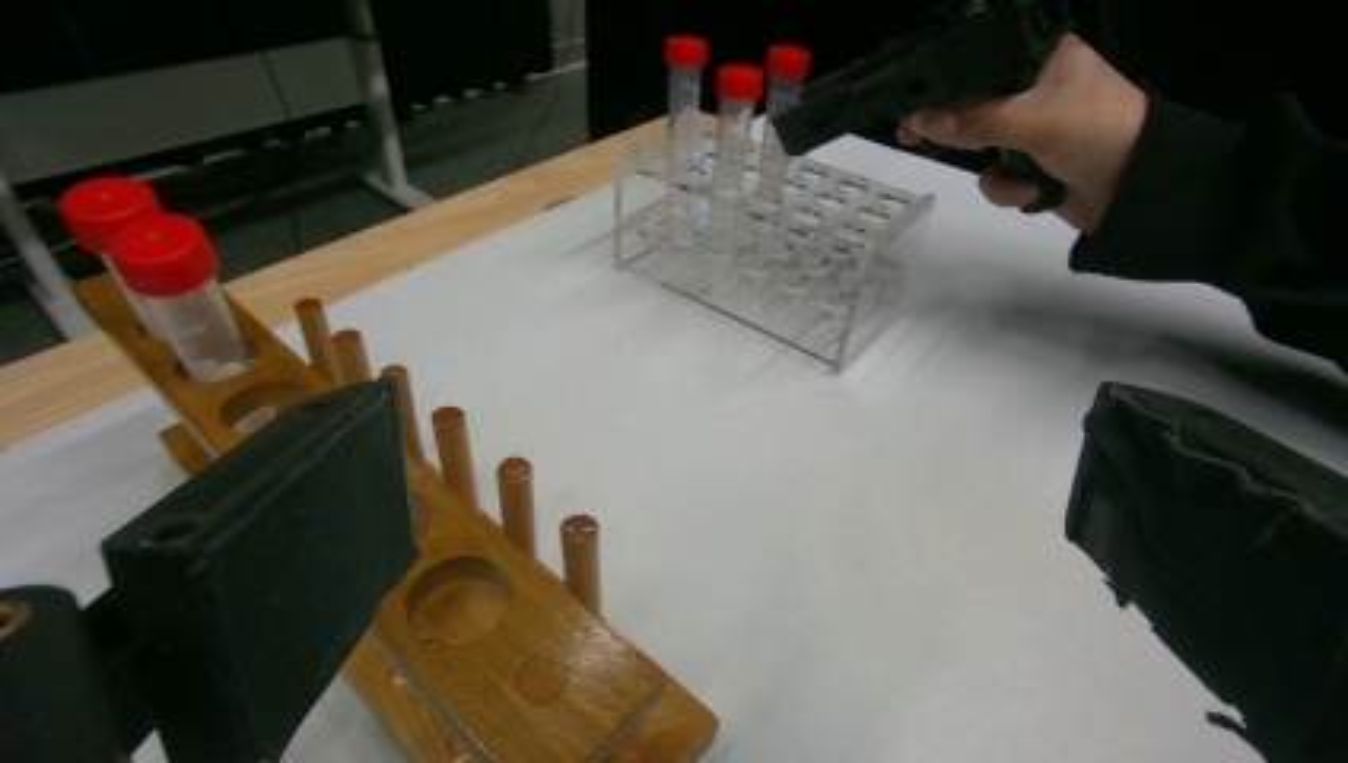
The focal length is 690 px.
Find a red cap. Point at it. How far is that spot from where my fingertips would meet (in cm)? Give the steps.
Where the fingertips would meet: at (733, 428), depth ≈ 11.4 cm
Red cap: at (100, 201), depth ≈ 18.3 cm
Forward = object depth − fingertip depth = 18.3 − 11.4 = 6.9 cm
Right of the fingertips ≈ -16.3 cm
Down from the fingertips ≈ -5.6 cm
Straight-line distance = √(forward² + right² + down²) = √(6.9² + (-16.3)² + (-5.6)²) = 18.6 cm
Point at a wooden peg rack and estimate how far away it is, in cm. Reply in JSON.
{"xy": [494, 672], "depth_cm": 13.8}
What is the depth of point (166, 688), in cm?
5.7
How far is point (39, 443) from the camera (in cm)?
29.0
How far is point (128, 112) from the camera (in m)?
1.335
